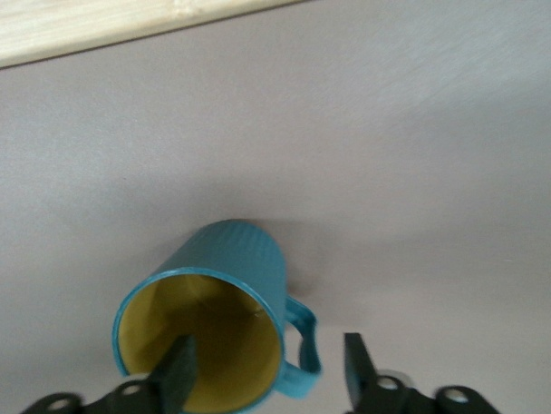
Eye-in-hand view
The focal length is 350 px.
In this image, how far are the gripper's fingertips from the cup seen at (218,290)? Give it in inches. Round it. Approximately 3 inches
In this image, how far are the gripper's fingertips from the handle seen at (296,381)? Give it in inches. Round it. Approximately 1 inch
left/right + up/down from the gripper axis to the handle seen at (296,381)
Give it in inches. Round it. 1 inch right; 1 inch down
